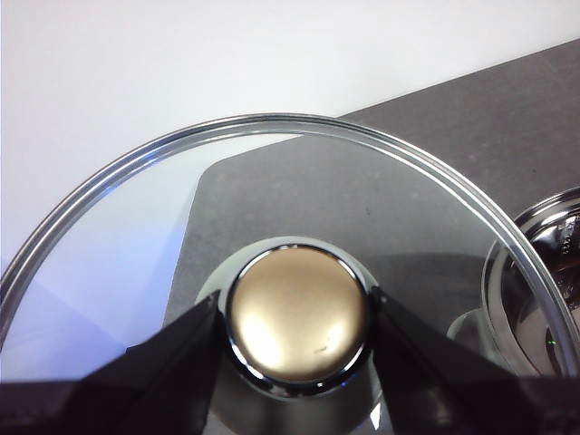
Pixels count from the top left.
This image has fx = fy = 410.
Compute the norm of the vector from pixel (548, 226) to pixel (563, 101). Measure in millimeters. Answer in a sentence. A straight line from pixel (548, 226) to pixel (563, 101) would be 399 mm long.
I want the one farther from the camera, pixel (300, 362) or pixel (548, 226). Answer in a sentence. In terms of distance to the camera, between pixel (300, 362) and pixel (548, 226) the larger belongs to pixel (548, 226).
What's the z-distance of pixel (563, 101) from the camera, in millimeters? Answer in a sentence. Seen from the camera, pixel (563, 101) lies at a depth of 659 mm.
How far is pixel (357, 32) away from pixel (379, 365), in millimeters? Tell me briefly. The distance separating pixel (357, 32) and pixel (379, 365) is roughly 702 mm.
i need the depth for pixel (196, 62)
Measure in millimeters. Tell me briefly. Pixel (196, 62) has a depth from the camera of 729 mm.
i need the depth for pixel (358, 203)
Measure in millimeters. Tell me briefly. In camera coordinates, pixel (358, 203) has a depth of 673 mm.
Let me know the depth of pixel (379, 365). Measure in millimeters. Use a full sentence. The distance from the camera to pixel (379, 365) comes out to 112 mm.
